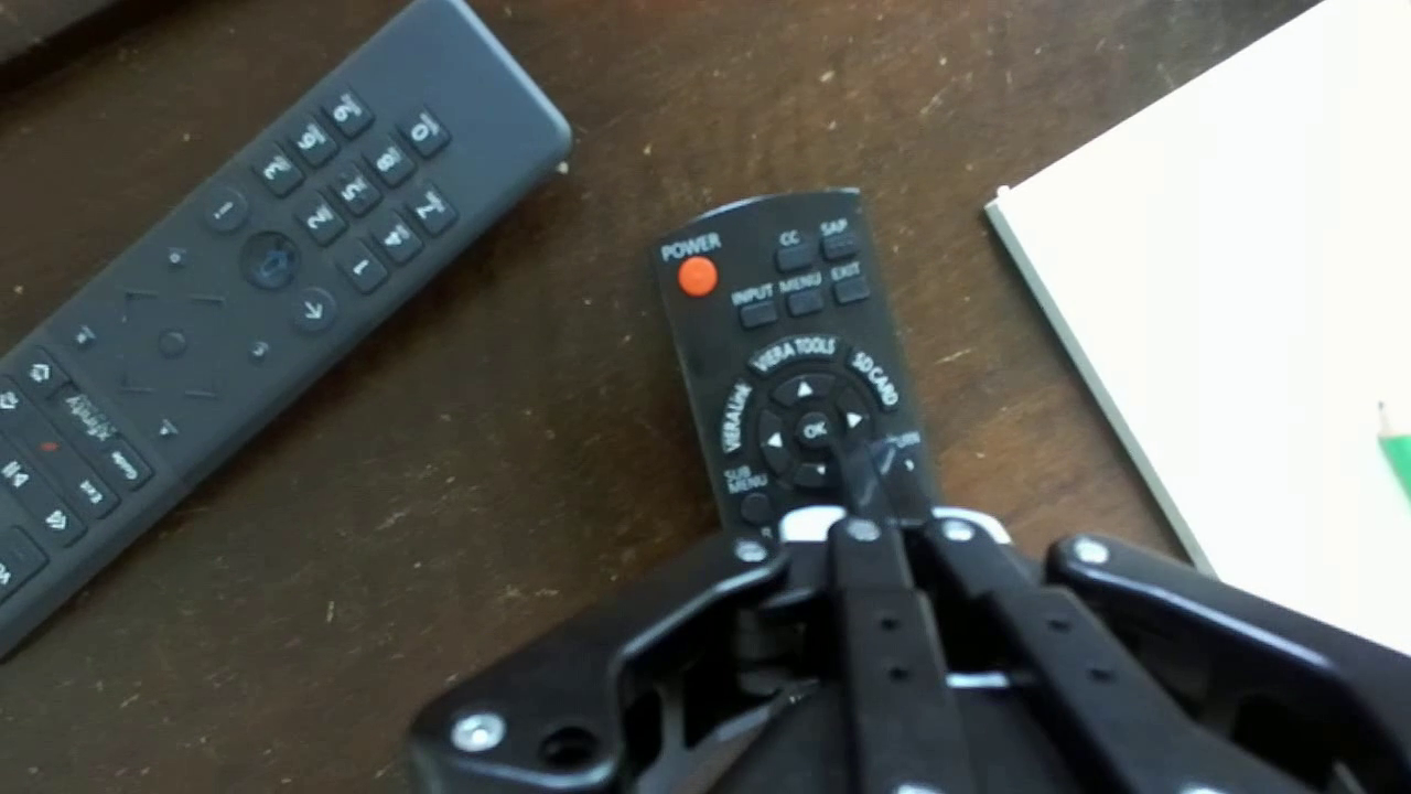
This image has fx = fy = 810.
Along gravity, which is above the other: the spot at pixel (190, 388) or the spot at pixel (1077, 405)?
spot at pixel (190, 388)
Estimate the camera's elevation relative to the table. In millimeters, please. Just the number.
196
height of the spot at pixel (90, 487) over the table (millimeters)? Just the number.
19
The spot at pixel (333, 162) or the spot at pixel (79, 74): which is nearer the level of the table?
spot at pixel (79, 74)
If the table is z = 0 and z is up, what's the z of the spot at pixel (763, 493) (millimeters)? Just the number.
25
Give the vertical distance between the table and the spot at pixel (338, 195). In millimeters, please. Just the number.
25
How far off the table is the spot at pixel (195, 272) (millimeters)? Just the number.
22
